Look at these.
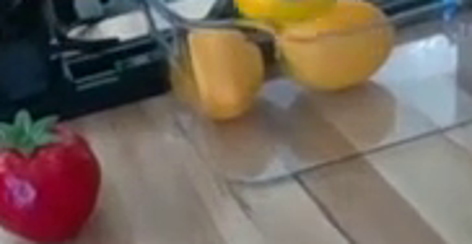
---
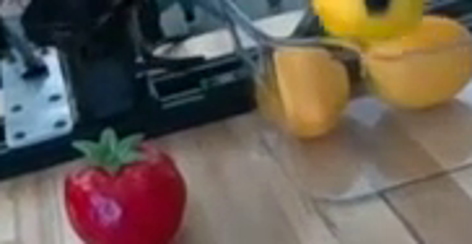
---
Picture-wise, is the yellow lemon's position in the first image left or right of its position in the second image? Left.
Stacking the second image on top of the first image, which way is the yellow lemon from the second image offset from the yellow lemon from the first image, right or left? Right.
